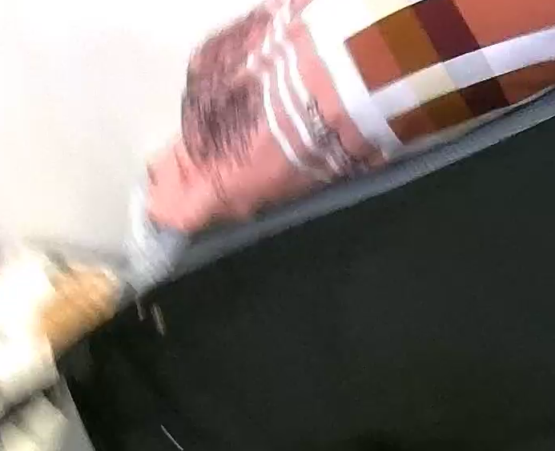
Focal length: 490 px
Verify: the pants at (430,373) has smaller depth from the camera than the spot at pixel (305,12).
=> Yes
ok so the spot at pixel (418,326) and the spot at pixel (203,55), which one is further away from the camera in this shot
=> The spot at pixel (203,55)
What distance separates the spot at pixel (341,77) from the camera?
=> Approximately 36 cm
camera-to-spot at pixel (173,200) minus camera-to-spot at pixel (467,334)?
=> Approximately 35 cm
